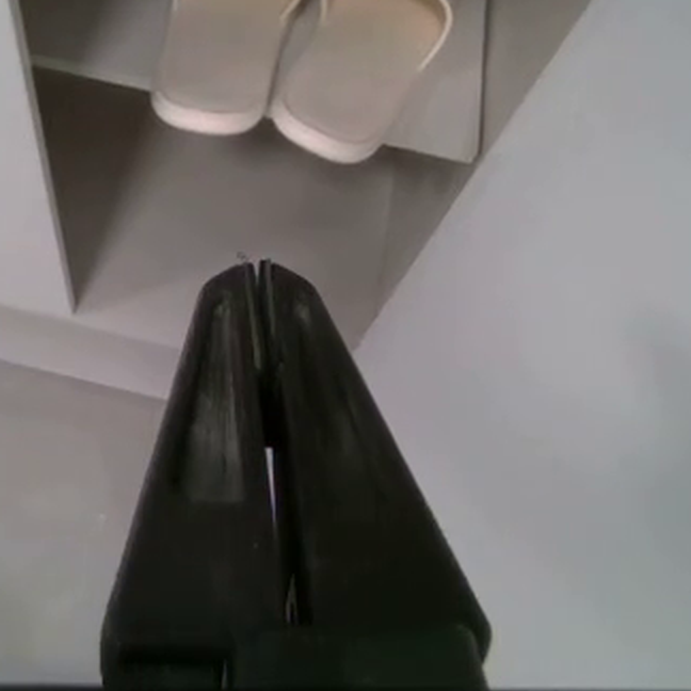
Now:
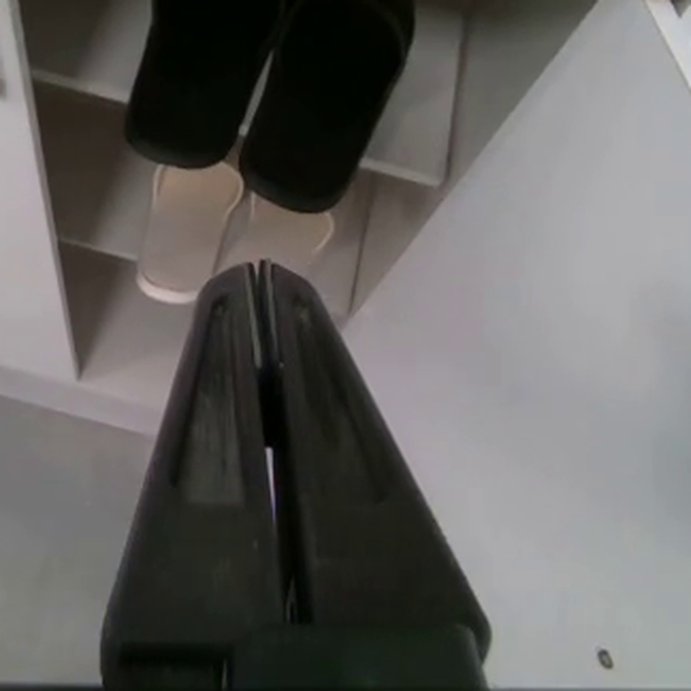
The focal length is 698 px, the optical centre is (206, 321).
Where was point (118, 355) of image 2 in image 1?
[120, 276]
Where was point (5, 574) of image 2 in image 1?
out of view
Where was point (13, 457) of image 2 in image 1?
out of view
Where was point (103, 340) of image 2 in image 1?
[100, 259]
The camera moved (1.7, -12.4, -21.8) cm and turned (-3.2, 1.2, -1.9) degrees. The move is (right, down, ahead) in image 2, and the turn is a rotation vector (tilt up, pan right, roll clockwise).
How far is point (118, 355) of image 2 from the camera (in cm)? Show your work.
In image 1: (120, 276)
Lens distortion: small
Corrected for the turn = (120, 276) rotated by (3.2, -1.2, 1.9) degrees = (107, 233)
Parallax in y = 233 − 355 = -122 px
Pixels from centre = 233 − 321 = -88 px
Depth = (focal length × move down − pixels from centre × move ahead) ÷ parallax = (698 × (-12.4) − (-88) × (-21.8)) ÷ (-122) = (-8655.2 − 1918.4) ÷ (-122) = -10573.6 ÷ (-122) = 86.7 cm
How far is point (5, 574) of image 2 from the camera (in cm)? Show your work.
In image 1: out of view, so can't triangulate
Estimated depth ≈ 89.7 cm
